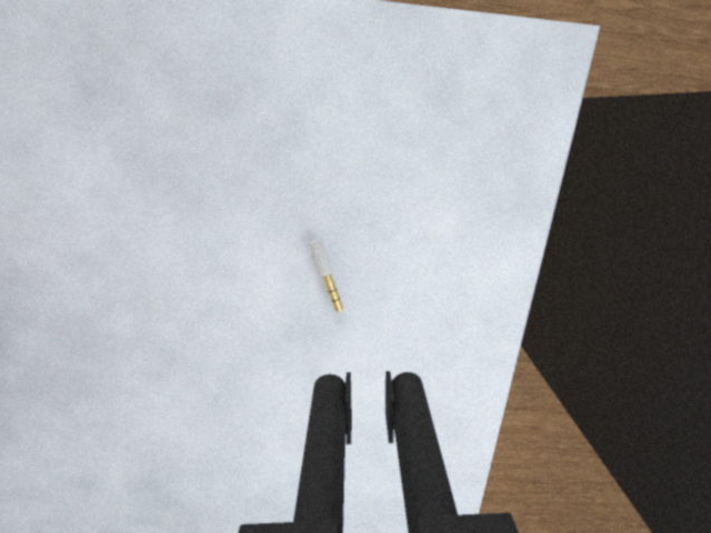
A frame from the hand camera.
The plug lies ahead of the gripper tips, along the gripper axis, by 12.0 cm.
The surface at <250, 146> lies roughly 17.0 cm from the fingertips.
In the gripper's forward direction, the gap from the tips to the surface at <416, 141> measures 12.7 cm.
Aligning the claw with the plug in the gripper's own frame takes 2.4 cm left and 0.9 cm up.
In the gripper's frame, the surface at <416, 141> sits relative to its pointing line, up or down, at 9.2 cm up.
